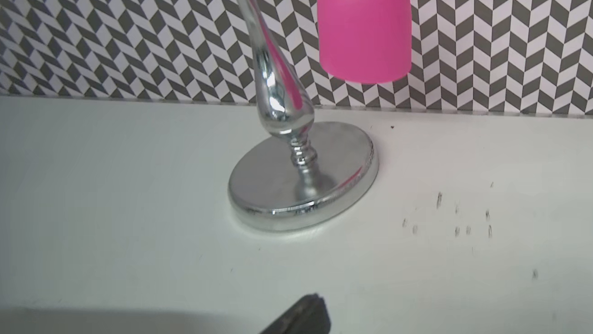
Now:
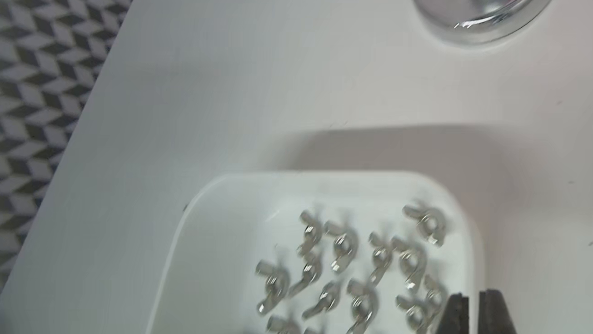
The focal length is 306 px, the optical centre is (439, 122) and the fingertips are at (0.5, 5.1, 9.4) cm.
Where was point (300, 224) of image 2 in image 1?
out of view
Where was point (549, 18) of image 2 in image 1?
[344, 219]
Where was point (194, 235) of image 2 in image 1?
out of view
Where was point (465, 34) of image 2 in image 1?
[264, 221]
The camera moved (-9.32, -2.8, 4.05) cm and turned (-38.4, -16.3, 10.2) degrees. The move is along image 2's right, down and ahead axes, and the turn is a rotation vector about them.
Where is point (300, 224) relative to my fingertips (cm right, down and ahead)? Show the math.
In image 1: out of view, so can't triangulate
Depth ≈ 26.6 cm
Right of the camera ≈ -12.2 cm
Down from the camera ≈ 8.2 cm
From the fingertips = (right, down, depth) - fingertips = (-12.2, 8.2, 26.6) - (0.5, 5.1, 9.4) = (-12.7, 3.1, 17.2) cm
Between the fingers? no
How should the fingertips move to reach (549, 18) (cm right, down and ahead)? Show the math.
In image 1: (344, 219)
Lens distortion: small
Corrected for the turn = (344, 219) rotated by (38.4, 16.3, -10.2) degrees = (435, 13)
Parallax in x = 435 - 549 = -114 px
Pixels from centre = 435 - 439 = -4 px
Depth = (focal length × move right - pixels from centre × move ahead) / parallax = (306 × (-9.32) - (-4) × 4.05) / (-114) = (-2851.92 - (-16.2)) / (-114) = -2835.72 / (-114) = 24.9 cm
Right of the camera ≈ 8.8 cm
Down from the camera ≈ -7.9 cm
From the fingertips = (right, down, depth) - fingertips = (8.8, -7.9, 24.9) - (0.5, 5.1, 9.4) = (8.3, -13.0, 15.5) cm
Between the fingers? no
